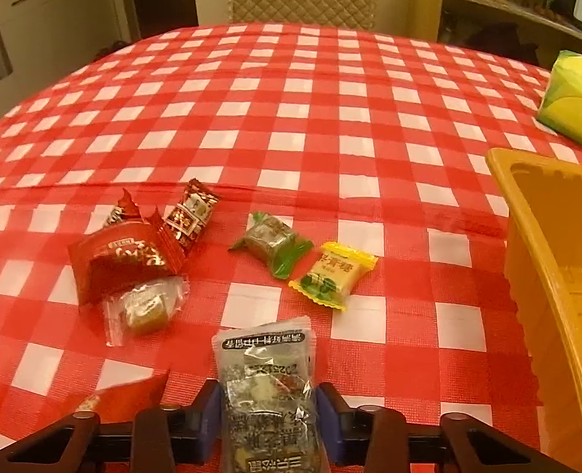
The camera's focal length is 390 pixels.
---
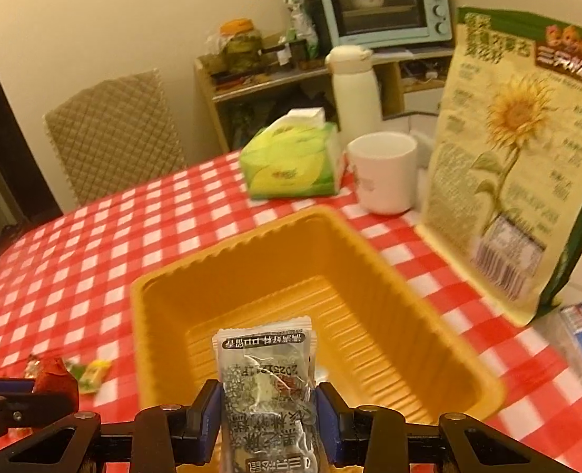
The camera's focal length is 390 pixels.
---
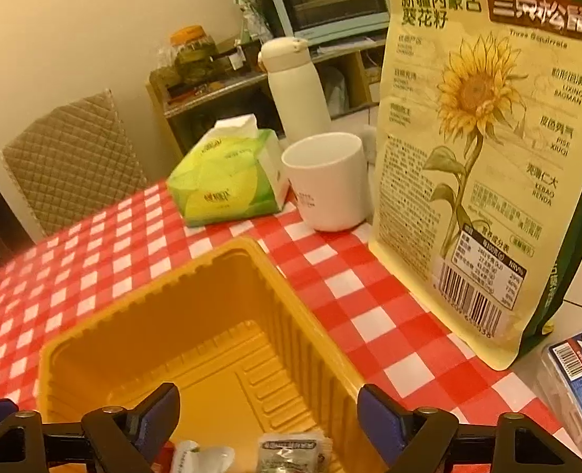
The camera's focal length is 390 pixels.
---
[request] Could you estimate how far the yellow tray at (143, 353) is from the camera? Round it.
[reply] roughly 32 cm
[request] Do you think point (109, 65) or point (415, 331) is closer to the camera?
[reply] point (415, 331)
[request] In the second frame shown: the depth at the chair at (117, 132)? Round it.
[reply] roughly 123 cm
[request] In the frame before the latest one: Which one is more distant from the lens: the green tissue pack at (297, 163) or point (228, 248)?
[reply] the green tissue pack at (297, 163)
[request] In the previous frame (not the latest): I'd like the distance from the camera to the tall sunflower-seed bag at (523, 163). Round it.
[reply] roughly 29 cm
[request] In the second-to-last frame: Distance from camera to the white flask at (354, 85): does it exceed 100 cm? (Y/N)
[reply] N
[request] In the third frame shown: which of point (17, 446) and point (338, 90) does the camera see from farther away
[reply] point (338, 90)
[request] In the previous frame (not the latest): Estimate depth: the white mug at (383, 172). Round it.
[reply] roughly 45 cm
